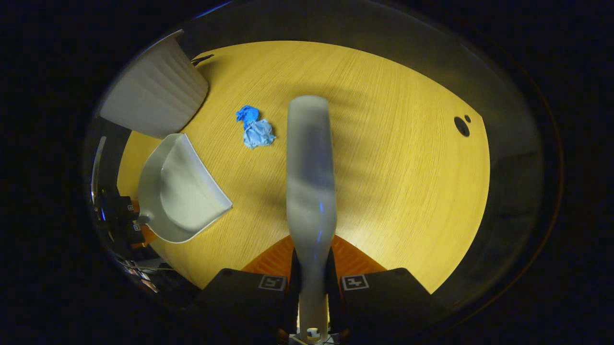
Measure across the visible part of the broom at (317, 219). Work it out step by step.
True size ≈ 3.6 cm
Opposite edges: (287, 221), (336, 219)
Size in pixels = sqrt((336 - 287)^2 + (221 - 219)^2) = 49 px
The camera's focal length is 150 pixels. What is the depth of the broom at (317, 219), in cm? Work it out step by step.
Depth = focal length * true size / size in pixels = 150 * 3.6 / 49 = 11.0 cm
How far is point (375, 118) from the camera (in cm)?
19.9
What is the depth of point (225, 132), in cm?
21.7
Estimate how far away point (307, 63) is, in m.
0.223
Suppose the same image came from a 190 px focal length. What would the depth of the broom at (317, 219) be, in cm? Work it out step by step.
Depth = focal length * true size / size in pixels = 190 * 3.6 / 49 = 14.0 cm
